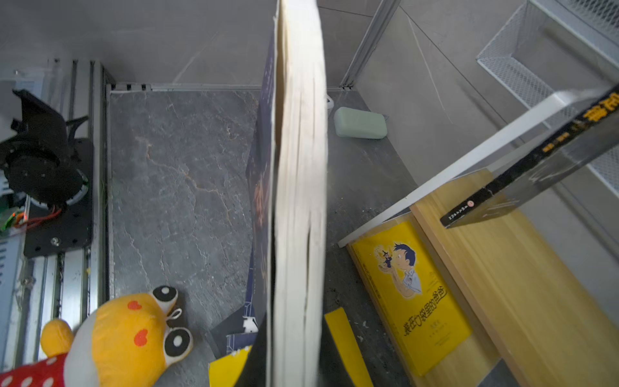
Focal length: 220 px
A straight line from the point at (380, 79) to the navy book at (298, 187) would be 77.3 centimeters long.
A straight line from the yellow book at (412, 294) to the point at (385, 244) would be 9.2 centimeters long.
A straight line from the point at (506, 38) to the point at (45, 95) would be 85.5 centimeters long.
A straight line from the point at (399, 65) to the point at (220, 227) would be 65.1 centimeters long.
For the point at (380, 79) versus the navy book at (298, 187), the deeper object is the point at (380, 79).
In this image, the depth of the yellow book at (412, 294) is roughly 39.5 centimeters.
The difference in camera distance, the point at (45, 95) minus the point at (506, 38), is 6.1 centimeters.
